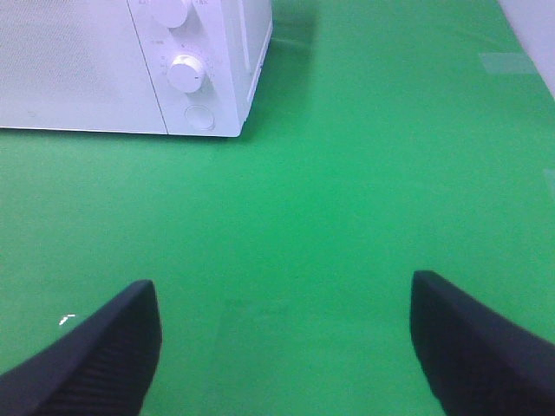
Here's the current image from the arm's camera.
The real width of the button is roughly 3.4 cm.
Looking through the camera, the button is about 51.1 cm away.
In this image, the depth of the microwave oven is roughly 48.8 cm.
